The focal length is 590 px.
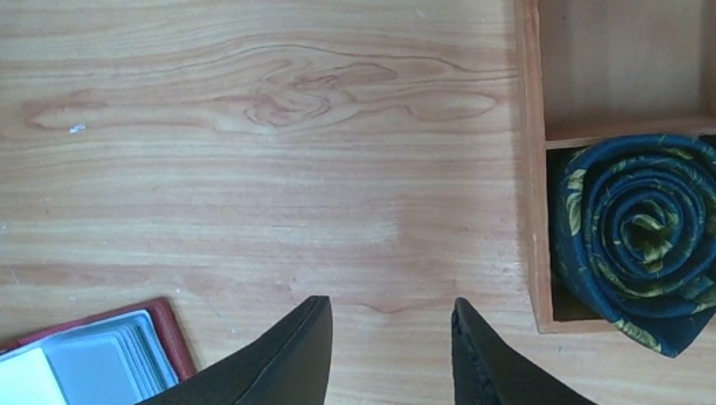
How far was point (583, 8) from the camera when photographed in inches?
10.73

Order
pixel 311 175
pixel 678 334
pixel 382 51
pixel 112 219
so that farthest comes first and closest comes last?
1. pixel 112 219
2. pixel 311 175
3. pixel 382 51
4. pixel 678 334

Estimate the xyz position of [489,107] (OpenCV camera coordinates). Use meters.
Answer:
(0.067, -0.048, 0.295)

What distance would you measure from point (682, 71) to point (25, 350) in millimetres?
398

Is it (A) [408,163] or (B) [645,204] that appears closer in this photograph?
(B) [645,204]

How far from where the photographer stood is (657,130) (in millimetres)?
245

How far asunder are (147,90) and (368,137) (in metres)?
0.12

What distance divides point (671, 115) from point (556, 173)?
71 millimetres

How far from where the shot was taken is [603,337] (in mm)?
307

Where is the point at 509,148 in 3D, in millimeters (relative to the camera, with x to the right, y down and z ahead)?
(78, -27, 297)

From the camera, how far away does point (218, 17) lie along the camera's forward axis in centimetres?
31.2

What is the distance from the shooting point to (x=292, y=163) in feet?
1.05

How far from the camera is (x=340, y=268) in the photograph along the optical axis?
0.33 meters

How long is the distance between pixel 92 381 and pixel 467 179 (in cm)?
24.9

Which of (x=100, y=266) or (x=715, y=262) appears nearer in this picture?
(x=715, y=262)

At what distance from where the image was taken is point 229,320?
13.77 inches

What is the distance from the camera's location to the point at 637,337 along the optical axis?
0.750ft

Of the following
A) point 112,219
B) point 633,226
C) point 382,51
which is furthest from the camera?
point 112,219

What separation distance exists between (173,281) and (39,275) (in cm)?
8.6

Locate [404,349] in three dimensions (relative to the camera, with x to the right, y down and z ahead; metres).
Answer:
(0.027, 0.084, 0.332)

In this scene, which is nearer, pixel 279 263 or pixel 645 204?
pixel 645 204

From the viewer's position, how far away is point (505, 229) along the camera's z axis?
306 millimetres

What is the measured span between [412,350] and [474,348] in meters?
0.24
